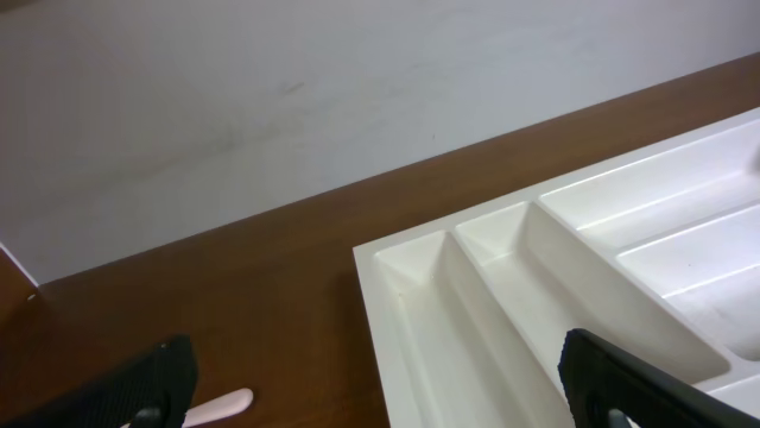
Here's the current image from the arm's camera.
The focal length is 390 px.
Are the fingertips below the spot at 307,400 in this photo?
No.

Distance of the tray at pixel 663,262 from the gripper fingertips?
Estimated at 27.7 centimetres.

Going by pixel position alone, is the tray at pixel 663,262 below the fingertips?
No.

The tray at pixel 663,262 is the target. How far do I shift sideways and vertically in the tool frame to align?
Move 20.7 centimetres right and 8.2 centimetres down.

